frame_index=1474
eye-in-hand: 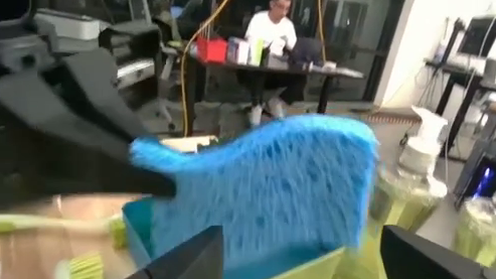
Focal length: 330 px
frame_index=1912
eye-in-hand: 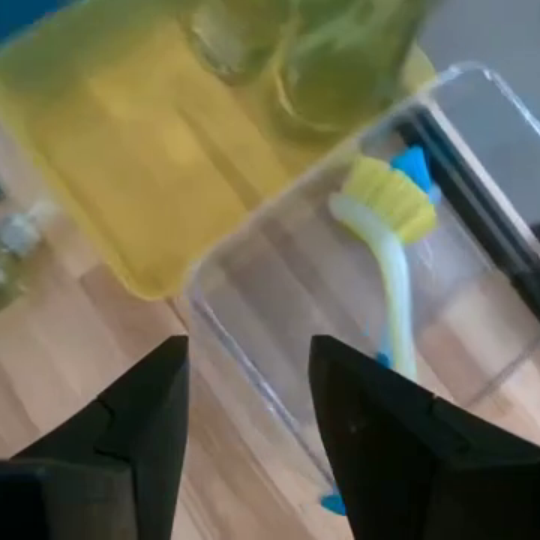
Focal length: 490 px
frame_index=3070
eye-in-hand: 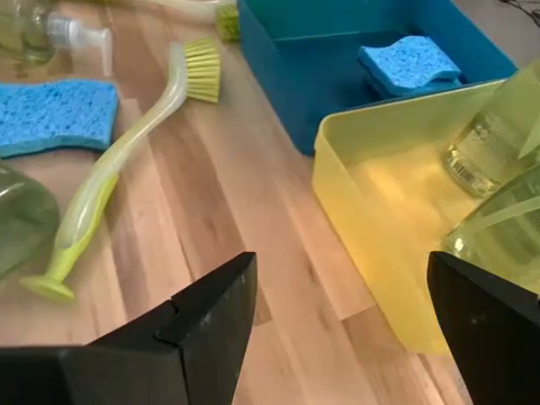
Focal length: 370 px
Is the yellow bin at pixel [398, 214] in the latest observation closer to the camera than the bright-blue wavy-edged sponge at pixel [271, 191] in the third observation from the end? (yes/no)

No

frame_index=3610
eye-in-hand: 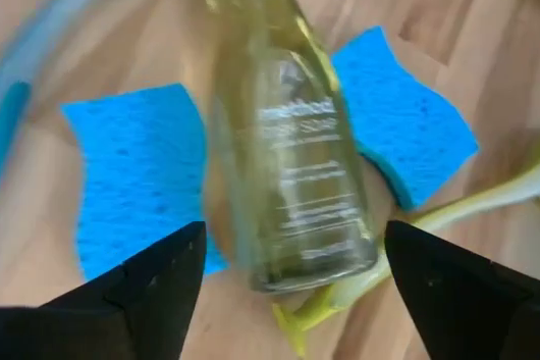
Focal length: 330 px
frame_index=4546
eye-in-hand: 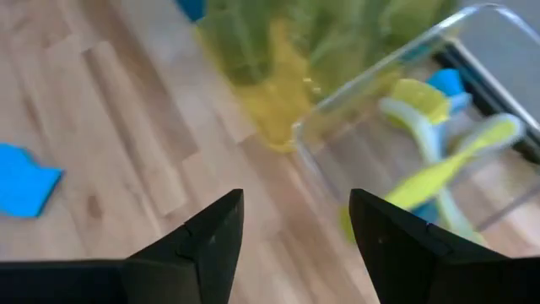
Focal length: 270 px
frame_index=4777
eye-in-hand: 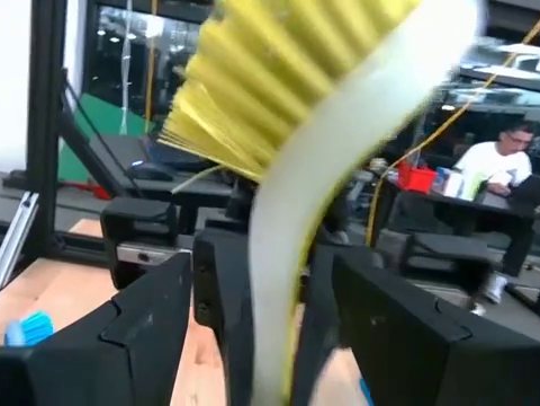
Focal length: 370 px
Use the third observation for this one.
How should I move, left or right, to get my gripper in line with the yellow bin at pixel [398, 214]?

Right

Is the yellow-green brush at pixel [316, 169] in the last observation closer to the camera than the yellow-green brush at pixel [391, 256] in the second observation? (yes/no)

Yes

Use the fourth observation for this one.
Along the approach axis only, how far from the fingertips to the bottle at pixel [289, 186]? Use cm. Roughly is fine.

3 centimeters

